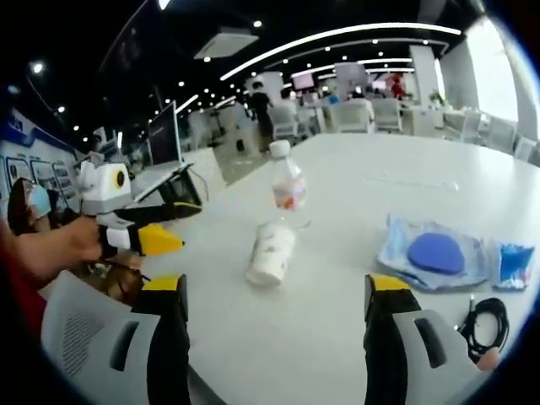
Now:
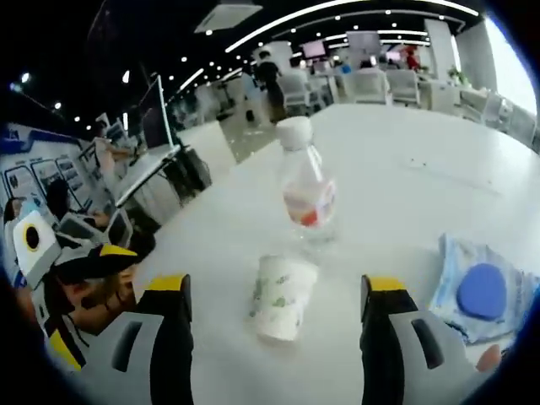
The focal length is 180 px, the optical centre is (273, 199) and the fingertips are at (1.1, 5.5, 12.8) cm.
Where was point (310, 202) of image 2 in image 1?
[289, 190]
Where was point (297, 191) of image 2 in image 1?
[281, 183]
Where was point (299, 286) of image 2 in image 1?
[283, 240]
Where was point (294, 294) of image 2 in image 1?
[280, 245]
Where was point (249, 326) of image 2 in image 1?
[244, 280]
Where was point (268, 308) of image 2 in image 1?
[261, 254]
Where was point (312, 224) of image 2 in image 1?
[290, 207]
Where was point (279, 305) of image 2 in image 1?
[270, 251]
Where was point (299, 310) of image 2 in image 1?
[284, 257]
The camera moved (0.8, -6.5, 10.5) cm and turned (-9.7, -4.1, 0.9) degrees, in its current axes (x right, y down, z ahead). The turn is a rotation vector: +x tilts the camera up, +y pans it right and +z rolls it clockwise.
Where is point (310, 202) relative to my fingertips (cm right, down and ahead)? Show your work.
In image 1: (289, 190)
Lens distortion: small
With the camera's turn undone = (289, 190) rotated by (9.7, 4.1, -0.9) degrees = (302, 158)
Shift in y = 158 - 202 = -44 px
Pixels from centre = 158 - 199 = -41 px
Depth = (focal length * move down - pixels from centre * move ahead) / shift = (180 * (-6.5) - (-41) * 10.5) / (-44) = (-1170 - (-430.5)) / (-44) = -739.5 / (-44) = 16.8 cm
Right of the camera = (x - centre x) * depth / focal length = (310 - 273) * 16.8 / 180 = 3.5 cm
Down from the camera = (y - centre y) * depth / focal length = (202 - 199) * 16.8 / 180 = 0.3 cm
Offset = (right, down, depth) - fingertips = (3.5, 0.3, 16.8) - (1.1, 5.5, 12.8) = (2.4, -5.2, 4.0) cm
Is that point where the fingertips would close? no
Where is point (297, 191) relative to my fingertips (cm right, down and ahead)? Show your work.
In image 1: (281, 183)
Lens distortion: small
With the camera's turn undone = (281, 183) rotated by (9.7, 4.1, -0.9) degrees = (294, 151)
Shift in y = 151 - 191 = -40 px
Pixels from centre = 151 - 199 = -48 px
Depth = (focal length * move down - pixels from centre * move ahead) / shift = (180 * (-6.5) - (-48) * 10.5) / (-40) = (-1170 - (-504)) / (-40) = -666 / (-40) = 16.6 cm
Right of the camera = (x - centre x) * depth / focal length = (297 - 273) * 16.6 / 180 = 2.2 cm
Down from the camera = (y - centre y) * depth / focal length = (191 - 199) * 16.6 / 180 = -0.7 cm
Offset = (right, down, depth) - fingertips = (2.2, -0.7, 16.6) - (1.1, 5.5, 12.8) = (1.1, -6.2, 3.8) cm
Is that point where the fingertips would close? no
